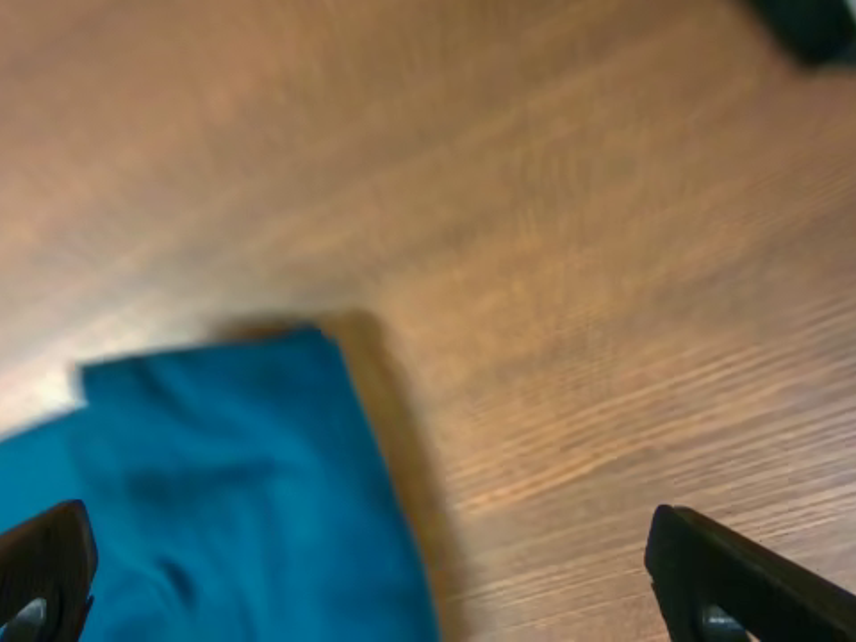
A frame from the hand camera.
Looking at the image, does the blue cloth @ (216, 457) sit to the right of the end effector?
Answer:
no
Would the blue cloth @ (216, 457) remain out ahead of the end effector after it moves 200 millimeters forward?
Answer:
no
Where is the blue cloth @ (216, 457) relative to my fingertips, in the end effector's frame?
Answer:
73 millimeters left, then 88 millimeters down, then 132 millimeters forward
